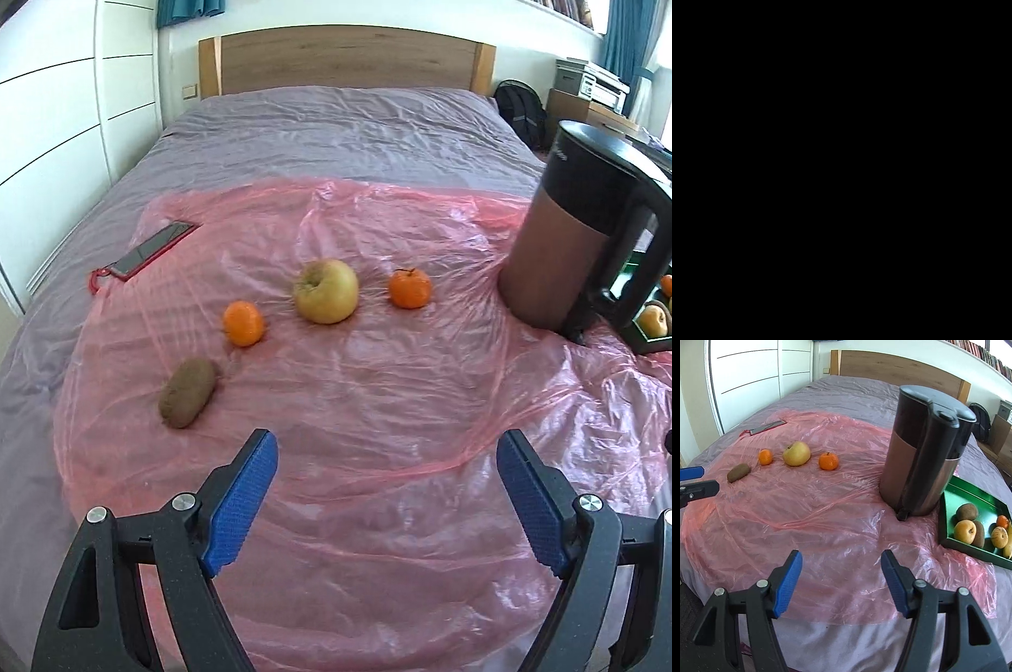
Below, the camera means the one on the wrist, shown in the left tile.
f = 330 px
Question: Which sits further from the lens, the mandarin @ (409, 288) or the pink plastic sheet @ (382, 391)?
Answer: the mandarin

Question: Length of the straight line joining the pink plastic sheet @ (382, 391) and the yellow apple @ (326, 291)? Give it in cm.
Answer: 11.2 cm

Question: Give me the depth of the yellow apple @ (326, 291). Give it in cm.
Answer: 31.9 cm

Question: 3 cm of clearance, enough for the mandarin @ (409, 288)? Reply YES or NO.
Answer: NO

